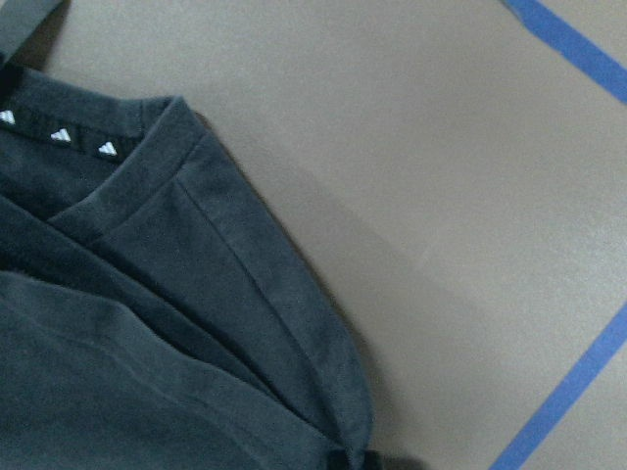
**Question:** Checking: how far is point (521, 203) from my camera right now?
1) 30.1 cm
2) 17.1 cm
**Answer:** 2)

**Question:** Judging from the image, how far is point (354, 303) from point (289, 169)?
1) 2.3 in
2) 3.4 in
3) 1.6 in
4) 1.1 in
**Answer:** 1)

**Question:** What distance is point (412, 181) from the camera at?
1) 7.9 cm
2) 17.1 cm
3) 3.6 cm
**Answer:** 2)

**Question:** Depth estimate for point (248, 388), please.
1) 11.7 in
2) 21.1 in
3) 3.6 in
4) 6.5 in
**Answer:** 4)

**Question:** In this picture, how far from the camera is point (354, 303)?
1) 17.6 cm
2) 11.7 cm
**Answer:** 1)

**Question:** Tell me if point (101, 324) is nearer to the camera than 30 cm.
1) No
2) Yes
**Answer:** 2)

